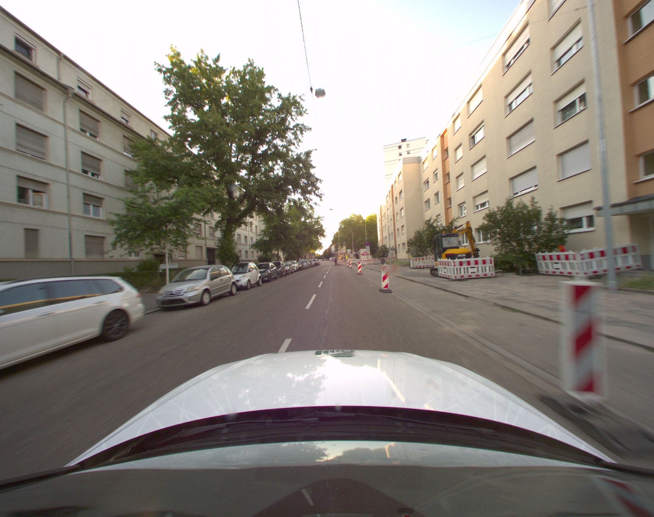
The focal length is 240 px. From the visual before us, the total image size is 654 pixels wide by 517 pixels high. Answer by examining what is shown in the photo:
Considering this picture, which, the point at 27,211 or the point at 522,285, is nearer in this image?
the point at 522,285

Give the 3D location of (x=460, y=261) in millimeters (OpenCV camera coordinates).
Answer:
(6634, 206, 12560)

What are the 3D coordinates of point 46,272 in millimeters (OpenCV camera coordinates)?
(-17662, 922, 15169)

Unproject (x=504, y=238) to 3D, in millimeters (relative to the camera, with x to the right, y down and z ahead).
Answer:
(9022, -956, 12773)

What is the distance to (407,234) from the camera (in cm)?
3647

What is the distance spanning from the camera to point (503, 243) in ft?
44.1

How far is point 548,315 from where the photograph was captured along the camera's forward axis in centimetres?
530

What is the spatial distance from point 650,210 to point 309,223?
184ft

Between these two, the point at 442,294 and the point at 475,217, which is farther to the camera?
the point at 475,217

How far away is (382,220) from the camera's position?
63.0m

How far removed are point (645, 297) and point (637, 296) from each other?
0.47 feet

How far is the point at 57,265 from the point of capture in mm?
15796

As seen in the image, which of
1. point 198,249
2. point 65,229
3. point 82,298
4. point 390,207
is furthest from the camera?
point 390,207

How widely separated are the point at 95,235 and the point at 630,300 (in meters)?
28.1

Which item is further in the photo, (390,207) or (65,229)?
(390,207)

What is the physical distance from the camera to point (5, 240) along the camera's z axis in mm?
13332

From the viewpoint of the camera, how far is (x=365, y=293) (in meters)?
10.7

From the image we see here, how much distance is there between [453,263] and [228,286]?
1106 cm

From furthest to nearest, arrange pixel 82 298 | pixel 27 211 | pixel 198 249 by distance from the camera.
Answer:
1. pixel 198 249
2. pixel 27 211
3. pixel 82 298

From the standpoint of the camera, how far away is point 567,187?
12273 mm

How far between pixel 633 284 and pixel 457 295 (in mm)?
4597

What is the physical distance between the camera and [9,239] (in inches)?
532

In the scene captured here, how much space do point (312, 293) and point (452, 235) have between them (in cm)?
911
